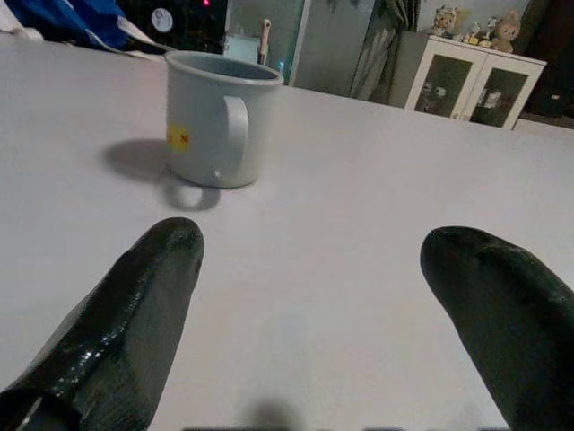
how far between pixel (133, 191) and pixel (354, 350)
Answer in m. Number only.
0.168
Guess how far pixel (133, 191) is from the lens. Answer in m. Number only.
0.235
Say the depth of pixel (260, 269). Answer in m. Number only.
0.194
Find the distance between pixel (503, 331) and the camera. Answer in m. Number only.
0.074
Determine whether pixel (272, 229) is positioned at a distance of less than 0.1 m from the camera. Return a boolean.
false
